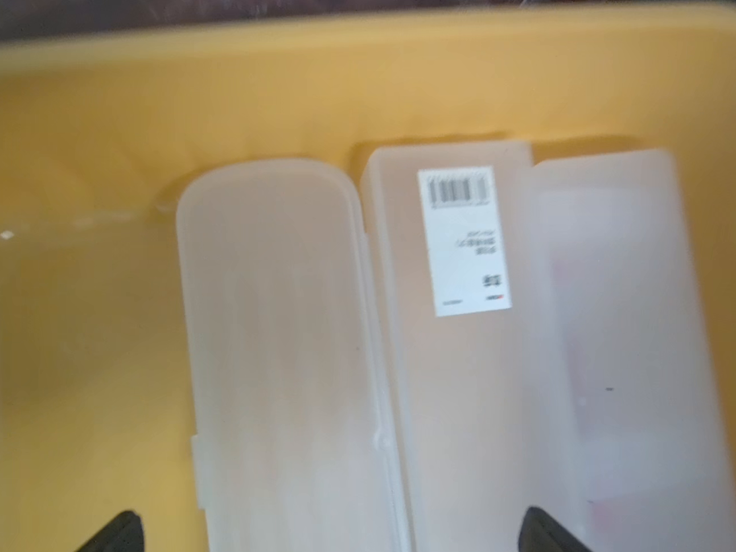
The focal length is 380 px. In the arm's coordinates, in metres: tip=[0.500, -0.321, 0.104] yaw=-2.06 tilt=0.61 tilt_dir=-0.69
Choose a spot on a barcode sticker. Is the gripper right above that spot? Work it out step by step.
Barcode sticker: at (469, 273)
Going straight down, the gripper lands at: (311, 468)
Gap right in the image ≈ 0.064 m
Gap up in the image ≈ 0.070 m
Image right, in the arm's axes = (cos(yaw), sin(yaw)) = (cos(-2.06), sin(-2.06)) = (-0.470, -0.883)
Image up, in the arm's axes = (-sin(yaw), cos(yaw)) = (0.883, -0.470)
Move = gap right × image right + gap up × image up = 0.064 × (-0.470, -0.883) + 0.070 × (0.883, -0.470) = (0.032, -0.089) m
New position = tip + move = (0.500, -0.321) + (0.032, -0.089) = (0.532, -0.410) m
Length of the move = √(0.032² + (-0.089)²) = 0.095 m
Lined up (within 0.02 m)? 0.095 ≥ 0.02, so no
